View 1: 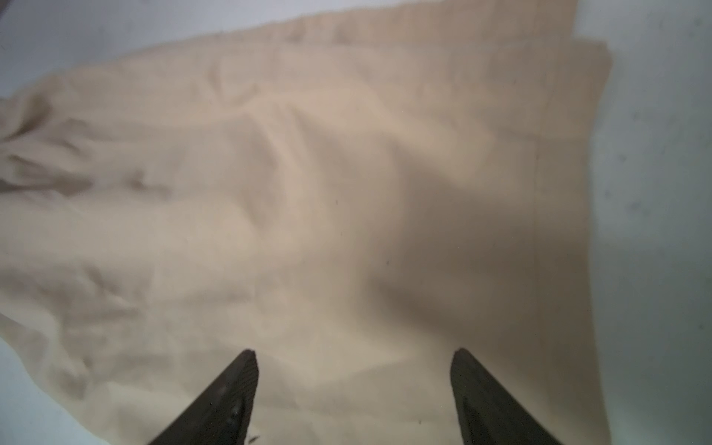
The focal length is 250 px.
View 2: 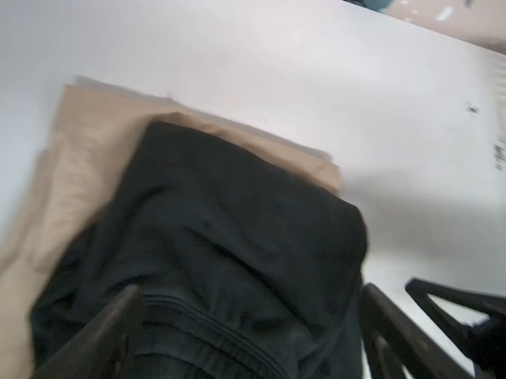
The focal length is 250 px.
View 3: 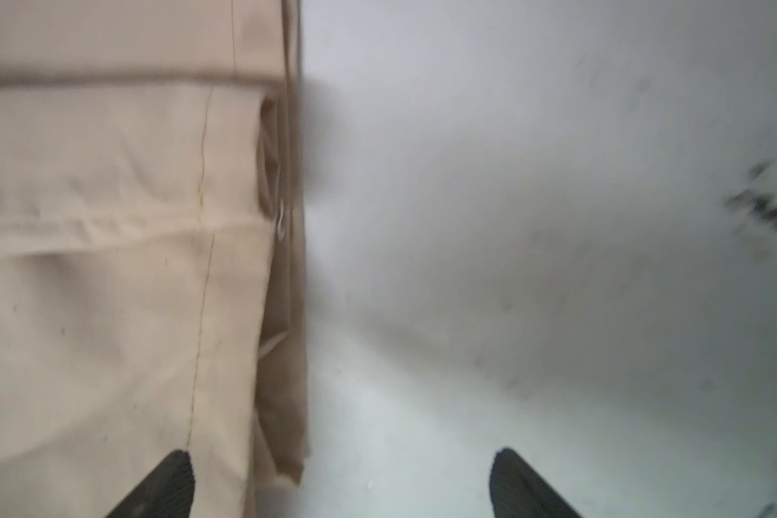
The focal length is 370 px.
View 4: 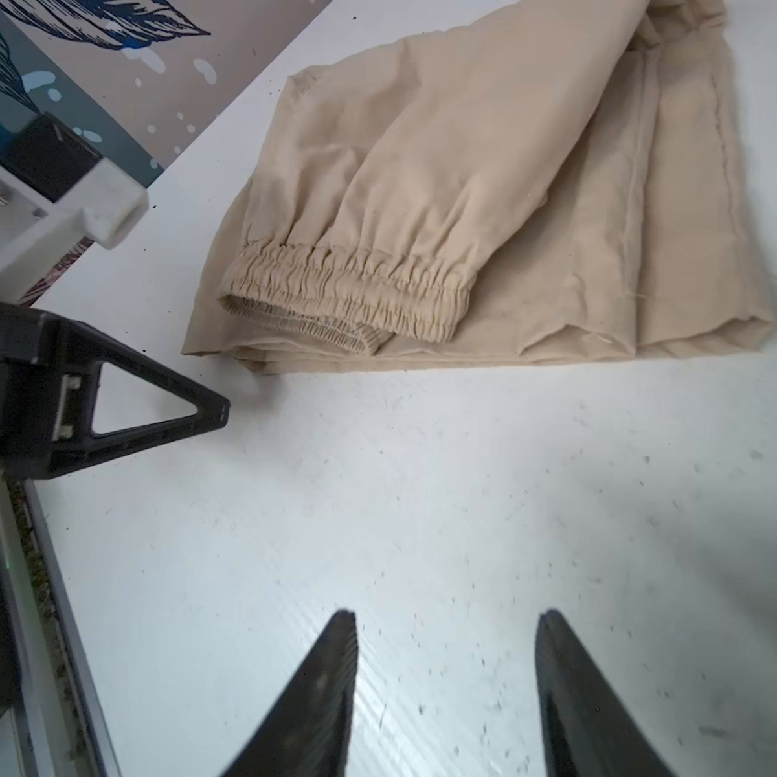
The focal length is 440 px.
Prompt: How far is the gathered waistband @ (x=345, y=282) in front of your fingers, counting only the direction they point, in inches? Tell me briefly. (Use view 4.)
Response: 7.3 inches.

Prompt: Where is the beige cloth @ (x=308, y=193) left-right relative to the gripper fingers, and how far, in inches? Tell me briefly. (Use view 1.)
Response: Just about 1.3 inches to the left.

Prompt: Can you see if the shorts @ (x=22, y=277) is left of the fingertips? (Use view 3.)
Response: Yes

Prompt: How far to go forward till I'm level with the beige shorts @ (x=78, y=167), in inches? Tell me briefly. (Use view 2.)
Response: Estimated 5.5 inches.

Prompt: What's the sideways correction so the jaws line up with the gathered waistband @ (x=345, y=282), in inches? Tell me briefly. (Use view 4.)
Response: For the gathered waistband @ (x=345, y=282): 2.2 inches to the left.

